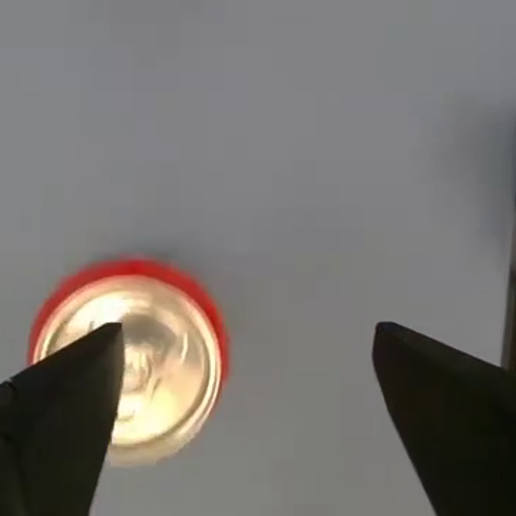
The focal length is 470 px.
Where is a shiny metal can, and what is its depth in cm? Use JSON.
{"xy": [134, 293], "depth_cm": 15.4}
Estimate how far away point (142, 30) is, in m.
0.27
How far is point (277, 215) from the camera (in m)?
0.29
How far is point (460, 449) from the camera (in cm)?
7.5
